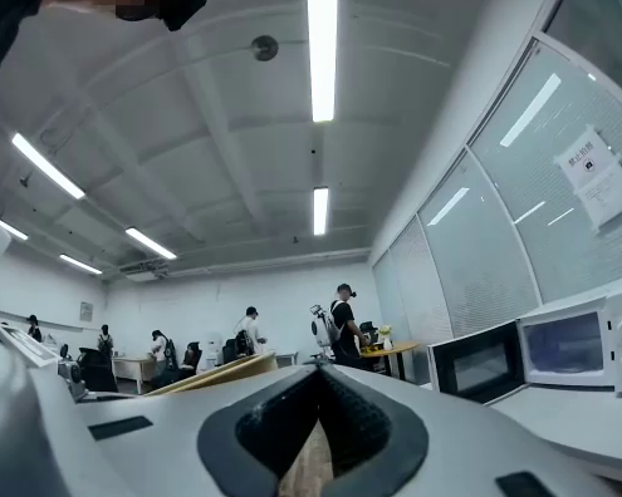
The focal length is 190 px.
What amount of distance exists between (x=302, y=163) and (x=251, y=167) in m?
0.80

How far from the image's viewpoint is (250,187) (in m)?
3.23

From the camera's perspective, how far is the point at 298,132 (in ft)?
8.08

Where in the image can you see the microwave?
(572, 343)

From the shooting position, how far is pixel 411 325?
7.896 ft

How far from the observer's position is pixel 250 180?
312.9cm

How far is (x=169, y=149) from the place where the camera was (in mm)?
2274

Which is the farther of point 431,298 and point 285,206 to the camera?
point 285,206

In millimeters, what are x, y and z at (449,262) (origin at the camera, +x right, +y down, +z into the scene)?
(1389, 117, 1651)

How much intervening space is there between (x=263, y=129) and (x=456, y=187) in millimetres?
2389

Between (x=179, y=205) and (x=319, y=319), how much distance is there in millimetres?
3305

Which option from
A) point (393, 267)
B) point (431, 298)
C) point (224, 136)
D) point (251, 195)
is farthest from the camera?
point (251, 195)

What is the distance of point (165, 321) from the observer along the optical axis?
3.69 m

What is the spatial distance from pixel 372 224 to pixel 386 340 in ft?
7.80

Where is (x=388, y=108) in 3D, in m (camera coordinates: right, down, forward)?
(0.979, -1.854, 2.121)

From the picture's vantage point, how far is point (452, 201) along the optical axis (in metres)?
1.55

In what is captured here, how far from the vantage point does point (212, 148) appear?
2.46 meters

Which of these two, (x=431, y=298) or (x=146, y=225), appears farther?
(x=146, y=225)
